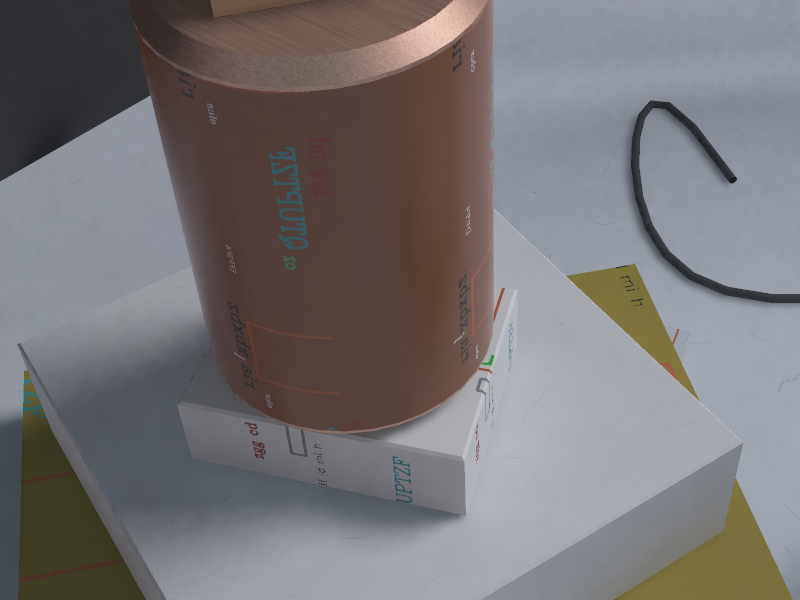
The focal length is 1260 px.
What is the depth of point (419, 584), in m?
0.306
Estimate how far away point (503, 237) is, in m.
0.390
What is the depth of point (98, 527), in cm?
37.4
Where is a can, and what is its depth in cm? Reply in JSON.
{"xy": [333, 197], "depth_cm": 25.0}
